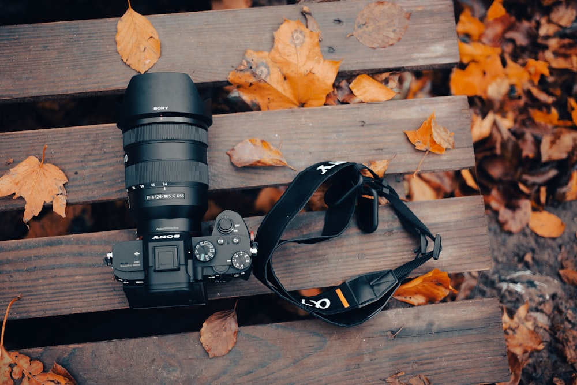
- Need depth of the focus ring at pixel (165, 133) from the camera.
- About 49.9 cm from the camera.
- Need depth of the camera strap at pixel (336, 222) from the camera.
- About 57.1 cm from the camera.
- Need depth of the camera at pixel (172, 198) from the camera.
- About 49.8 cm from the camera.
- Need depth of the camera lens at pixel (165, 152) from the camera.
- About 50.0 cm from the camera.
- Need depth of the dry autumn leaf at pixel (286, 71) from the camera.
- About 57.6 cm from the camera.
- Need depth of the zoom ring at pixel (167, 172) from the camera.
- About 49.9 cm from the camera.
